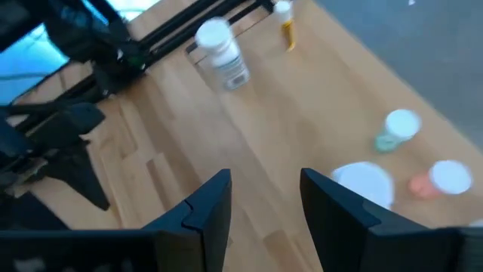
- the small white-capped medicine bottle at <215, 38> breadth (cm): 3.6
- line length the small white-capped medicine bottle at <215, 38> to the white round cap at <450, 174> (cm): 25.2
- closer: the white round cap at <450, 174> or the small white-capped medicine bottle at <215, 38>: white round cap
